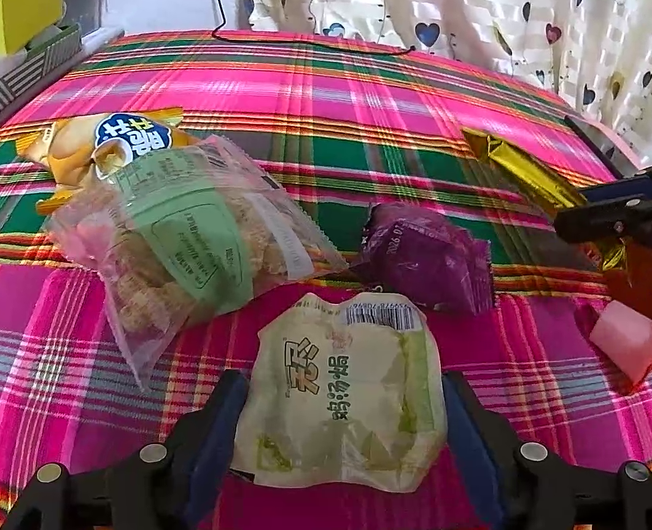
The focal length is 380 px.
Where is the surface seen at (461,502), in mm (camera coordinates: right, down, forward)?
(48, 84, 109)

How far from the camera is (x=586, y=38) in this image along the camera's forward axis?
55.2cm

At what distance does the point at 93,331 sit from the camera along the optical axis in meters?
0.135

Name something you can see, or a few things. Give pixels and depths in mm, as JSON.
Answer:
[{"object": "pale green snack packet", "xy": [342, 398], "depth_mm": 108}, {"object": "gold snack bar", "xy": [520, 174], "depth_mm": 177}, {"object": "pink block", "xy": [627, 339], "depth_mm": 143}, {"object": "purple packet", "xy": [428, 257], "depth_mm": 149}, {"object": "green label", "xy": [194, 250], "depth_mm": 116}, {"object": "yellow chip bag", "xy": [115, 146], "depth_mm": 146}]

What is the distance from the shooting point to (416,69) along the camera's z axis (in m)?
0.444

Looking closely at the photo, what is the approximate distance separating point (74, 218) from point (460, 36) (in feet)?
2.161

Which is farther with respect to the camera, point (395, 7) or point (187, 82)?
point (395, 7)

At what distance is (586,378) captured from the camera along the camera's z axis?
15.0 cm

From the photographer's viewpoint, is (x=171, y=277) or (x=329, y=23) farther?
(x=329, y=23)

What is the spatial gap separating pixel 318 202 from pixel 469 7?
53.2 cm

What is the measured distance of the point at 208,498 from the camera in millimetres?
73

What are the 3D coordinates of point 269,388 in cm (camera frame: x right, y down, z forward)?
(-1.8, 3.8, 11.2)

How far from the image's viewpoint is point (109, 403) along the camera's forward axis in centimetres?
11.6

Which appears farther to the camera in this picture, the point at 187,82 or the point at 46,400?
the point at 187,82

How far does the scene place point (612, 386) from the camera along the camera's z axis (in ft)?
0.486

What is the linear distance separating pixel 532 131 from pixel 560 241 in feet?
0.690

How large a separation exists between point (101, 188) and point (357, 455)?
12.0cm

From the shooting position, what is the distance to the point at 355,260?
0.152 metres
